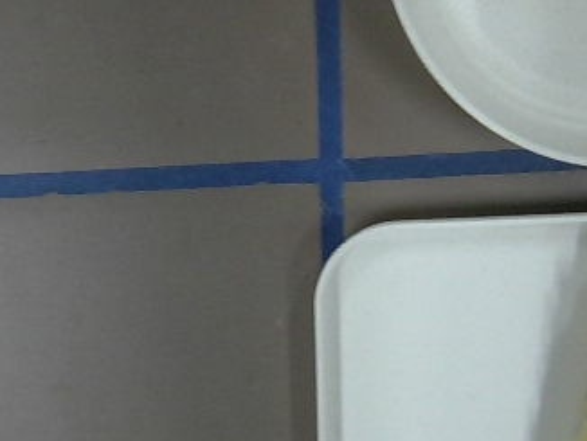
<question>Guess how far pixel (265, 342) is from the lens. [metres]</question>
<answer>about 0.37 metres</answer>
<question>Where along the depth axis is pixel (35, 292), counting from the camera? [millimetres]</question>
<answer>about 358 millimetres</answer>
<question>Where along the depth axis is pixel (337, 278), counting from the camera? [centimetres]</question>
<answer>about 36 centimetres</answer>
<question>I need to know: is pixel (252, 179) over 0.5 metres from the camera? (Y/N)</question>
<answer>N</answer>
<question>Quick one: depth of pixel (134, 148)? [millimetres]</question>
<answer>about 344 millimetres</answer>
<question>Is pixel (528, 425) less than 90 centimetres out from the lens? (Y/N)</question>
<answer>Y</answer>
